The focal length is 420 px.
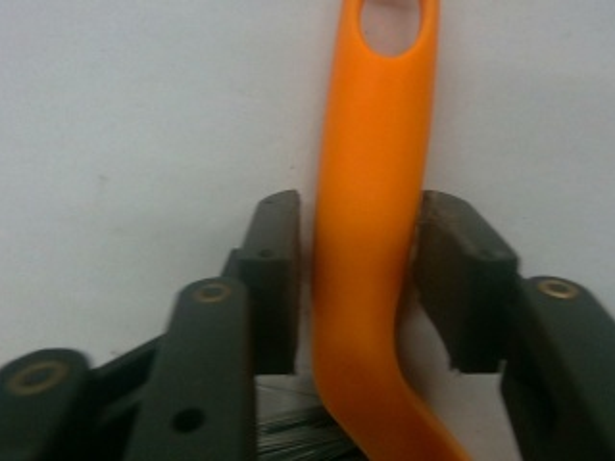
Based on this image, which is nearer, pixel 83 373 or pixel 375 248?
pixel 83 373

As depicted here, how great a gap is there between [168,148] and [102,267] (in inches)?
1.40

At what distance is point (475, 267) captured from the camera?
69mm

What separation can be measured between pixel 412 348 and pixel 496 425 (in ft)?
0.096

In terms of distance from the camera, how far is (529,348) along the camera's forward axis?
0.062m

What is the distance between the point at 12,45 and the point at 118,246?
0.202 ft

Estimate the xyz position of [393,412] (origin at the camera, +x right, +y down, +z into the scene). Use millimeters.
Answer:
(17, 36, 82)

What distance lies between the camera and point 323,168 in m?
0.099

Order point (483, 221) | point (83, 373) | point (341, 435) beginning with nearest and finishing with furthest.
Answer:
point (83, 373), point (483, 221), point (341, 435)

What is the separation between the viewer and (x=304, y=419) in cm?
10.6

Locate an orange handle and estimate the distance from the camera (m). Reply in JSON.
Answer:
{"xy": [375, 116], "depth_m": 0.093}

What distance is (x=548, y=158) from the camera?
0.106 m

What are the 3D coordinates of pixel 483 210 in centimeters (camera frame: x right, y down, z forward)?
(4.6, -0.5, 10.7)

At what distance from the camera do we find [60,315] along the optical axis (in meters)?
0.112

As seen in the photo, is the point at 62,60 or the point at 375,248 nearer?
the point at 375,248

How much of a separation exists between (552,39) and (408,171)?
5.8 centimetres

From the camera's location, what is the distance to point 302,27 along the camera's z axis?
0.111 meters

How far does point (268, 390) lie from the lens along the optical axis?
106mm
